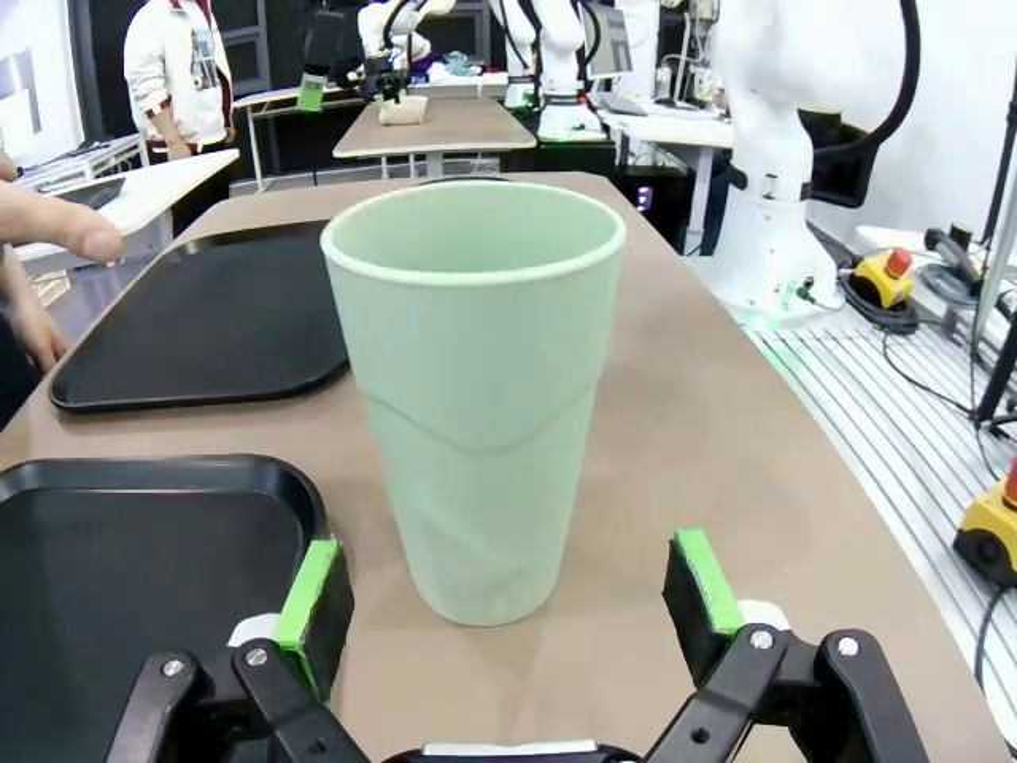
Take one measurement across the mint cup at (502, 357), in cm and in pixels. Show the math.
True size ≈ 15.4 cm
Opposite edges: (459, 180), (556, 577)
Apparent size = √((556 - 459)² + (577 - 180)²) = 409 px
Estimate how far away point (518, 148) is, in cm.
173.7
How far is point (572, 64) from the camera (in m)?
1.569
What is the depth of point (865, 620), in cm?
21.0
